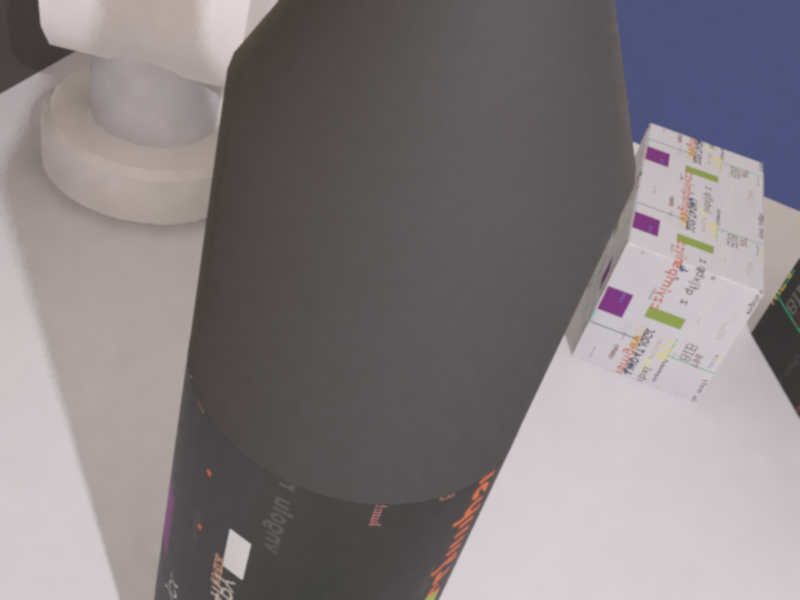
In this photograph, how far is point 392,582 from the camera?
25.2cm

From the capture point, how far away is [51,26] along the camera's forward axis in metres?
0.467

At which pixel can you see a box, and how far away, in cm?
[677, 266], 47.5 cm

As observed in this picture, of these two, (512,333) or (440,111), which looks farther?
(512,333)

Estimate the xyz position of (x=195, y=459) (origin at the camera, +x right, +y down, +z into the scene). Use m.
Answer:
(-0.051, 0.040, 0.247)

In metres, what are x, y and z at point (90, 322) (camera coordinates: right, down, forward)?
(-0.143, 0.010, 0.461)

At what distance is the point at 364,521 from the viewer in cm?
23.1

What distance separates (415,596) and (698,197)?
1.073 feet

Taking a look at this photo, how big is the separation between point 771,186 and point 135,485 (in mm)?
2321

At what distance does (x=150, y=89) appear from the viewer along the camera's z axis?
1.616 feet

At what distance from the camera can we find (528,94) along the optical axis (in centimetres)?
17.3

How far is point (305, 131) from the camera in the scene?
179mm

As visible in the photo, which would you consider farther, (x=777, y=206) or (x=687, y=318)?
(x=777, y=206)

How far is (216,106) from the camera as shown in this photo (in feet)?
1.740

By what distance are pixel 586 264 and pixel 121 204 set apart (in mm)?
359

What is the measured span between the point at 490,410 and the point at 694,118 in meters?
2.586

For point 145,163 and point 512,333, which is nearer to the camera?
point 512,333

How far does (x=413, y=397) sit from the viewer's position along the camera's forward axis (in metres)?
0.204
